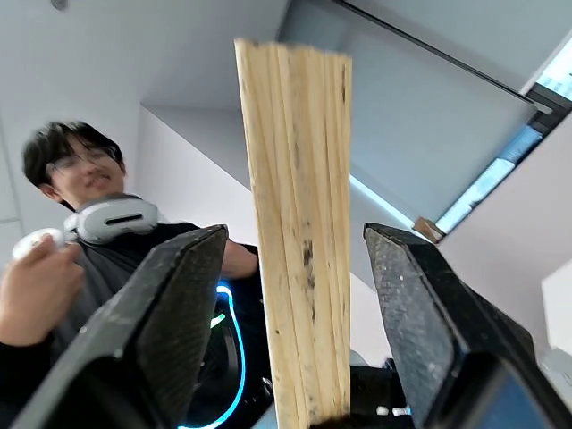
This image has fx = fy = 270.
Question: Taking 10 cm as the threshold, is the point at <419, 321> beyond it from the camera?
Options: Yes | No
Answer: No

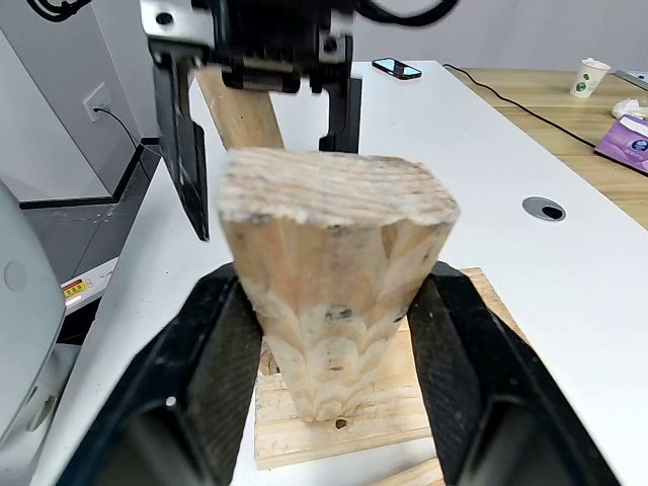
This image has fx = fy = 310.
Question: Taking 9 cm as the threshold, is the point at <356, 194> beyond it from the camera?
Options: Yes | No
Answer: No

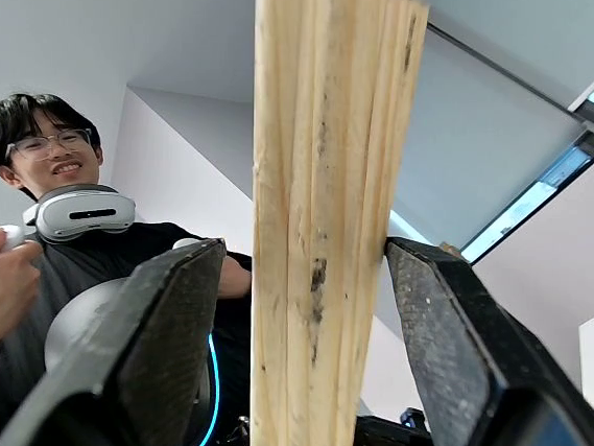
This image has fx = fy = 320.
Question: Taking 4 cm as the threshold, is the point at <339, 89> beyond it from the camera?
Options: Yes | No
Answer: Yes

